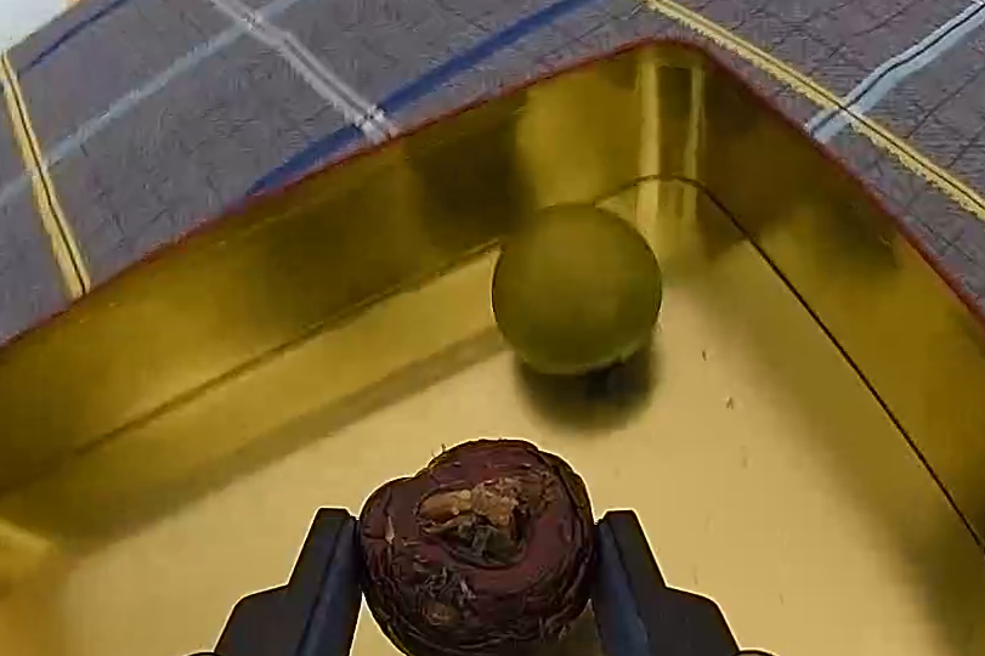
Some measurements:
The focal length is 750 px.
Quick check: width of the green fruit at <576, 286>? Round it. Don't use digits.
Four centimetres.
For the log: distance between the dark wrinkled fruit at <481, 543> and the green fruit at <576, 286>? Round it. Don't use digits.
Six centimetres.
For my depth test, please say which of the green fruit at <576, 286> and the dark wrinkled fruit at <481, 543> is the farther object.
The green fruit.
